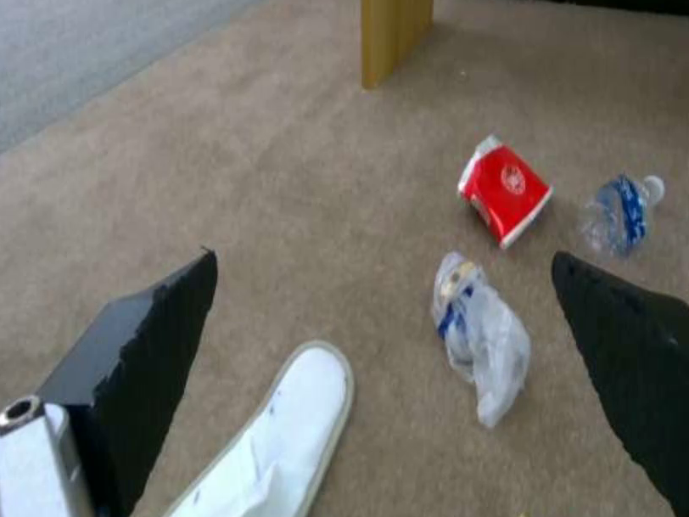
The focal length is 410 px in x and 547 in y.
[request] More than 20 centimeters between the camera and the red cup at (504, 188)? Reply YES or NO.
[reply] YES
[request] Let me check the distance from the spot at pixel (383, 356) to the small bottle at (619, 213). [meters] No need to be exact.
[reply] 0.33
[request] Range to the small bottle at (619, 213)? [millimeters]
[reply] 503
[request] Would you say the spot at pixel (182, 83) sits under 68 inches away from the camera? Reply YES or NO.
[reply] YES
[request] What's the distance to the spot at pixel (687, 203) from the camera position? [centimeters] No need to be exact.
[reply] 58
